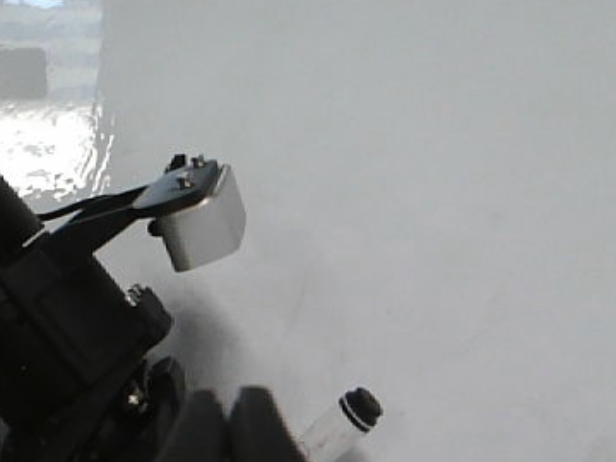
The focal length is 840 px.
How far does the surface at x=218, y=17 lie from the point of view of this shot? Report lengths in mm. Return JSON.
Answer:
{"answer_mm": 554}
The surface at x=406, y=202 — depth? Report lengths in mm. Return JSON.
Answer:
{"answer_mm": 401}
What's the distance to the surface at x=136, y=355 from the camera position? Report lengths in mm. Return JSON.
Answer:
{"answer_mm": 298}
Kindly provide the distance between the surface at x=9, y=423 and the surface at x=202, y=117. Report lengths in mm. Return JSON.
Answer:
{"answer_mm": 260}
